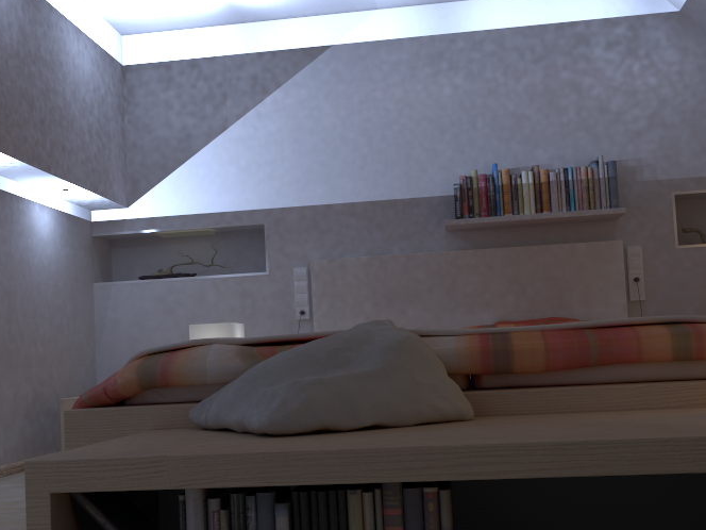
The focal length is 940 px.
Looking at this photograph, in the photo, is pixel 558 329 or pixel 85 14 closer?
pixel 558 329

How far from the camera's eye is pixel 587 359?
84.6 inches

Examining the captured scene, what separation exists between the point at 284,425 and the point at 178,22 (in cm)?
404

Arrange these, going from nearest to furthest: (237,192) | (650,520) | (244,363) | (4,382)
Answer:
1. (650,520)
2. (244,363)
3. (4,382)
4. (237,192)

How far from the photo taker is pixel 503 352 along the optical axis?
2.17 meters

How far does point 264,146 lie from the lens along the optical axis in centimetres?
533

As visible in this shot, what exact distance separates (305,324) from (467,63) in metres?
1.68

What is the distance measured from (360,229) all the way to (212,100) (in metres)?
1.14

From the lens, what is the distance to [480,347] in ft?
7.18

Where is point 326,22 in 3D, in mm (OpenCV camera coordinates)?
(-148, -1358, 5355)

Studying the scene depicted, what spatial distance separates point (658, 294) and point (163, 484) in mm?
4002

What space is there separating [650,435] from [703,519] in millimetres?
584

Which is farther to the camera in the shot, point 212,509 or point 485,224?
point 485,224

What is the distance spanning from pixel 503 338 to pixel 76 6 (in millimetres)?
3465

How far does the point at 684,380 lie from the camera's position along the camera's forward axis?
7.19 ft

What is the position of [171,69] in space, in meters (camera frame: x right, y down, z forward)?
(-1.04, -1.12, 5.44)

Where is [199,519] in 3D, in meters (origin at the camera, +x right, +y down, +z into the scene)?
(-0.26, 0.43, 1.56)

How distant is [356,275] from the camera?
16.7 ft

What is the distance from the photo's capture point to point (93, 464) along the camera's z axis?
1515 mm

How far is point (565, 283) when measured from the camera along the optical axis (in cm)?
497

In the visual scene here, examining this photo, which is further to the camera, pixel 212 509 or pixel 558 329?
pixel 558 329

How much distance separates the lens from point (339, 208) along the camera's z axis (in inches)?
207

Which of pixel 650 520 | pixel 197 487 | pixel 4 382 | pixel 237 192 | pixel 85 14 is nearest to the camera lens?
pixel 197 487
